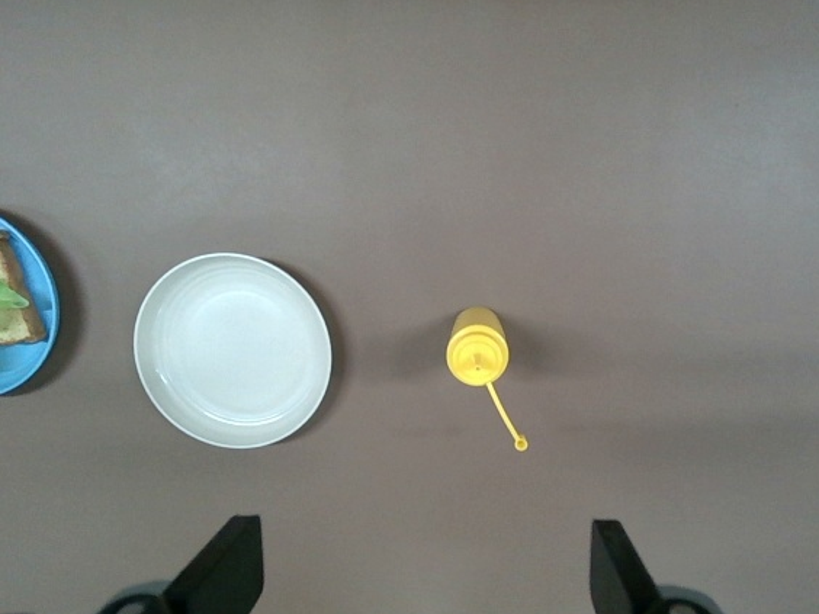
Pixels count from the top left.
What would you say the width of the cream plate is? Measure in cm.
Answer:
19.9 cm
